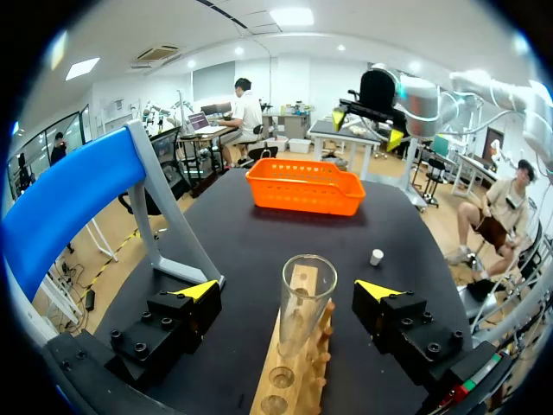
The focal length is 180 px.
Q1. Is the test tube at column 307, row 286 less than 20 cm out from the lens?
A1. yes

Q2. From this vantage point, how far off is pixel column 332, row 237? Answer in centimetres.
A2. 38.7 cm

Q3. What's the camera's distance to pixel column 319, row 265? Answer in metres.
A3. 0.092 m

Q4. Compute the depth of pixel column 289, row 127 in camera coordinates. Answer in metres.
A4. 3.452 m

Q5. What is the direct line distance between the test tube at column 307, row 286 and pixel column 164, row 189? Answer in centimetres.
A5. 19.0 cm

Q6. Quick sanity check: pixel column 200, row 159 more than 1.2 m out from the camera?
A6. yes

